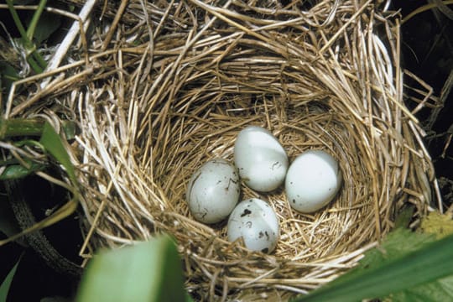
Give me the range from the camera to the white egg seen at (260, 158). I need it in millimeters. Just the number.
302
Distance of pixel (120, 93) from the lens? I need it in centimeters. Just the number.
28
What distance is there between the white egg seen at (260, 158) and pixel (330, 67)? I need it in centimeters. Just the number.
4
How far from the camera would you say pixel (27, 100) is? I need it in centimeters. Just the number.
26
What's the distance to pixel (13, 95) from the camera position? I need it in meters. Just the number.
0.26
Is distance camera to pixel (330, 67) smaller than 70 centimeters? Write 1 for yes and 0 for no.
1
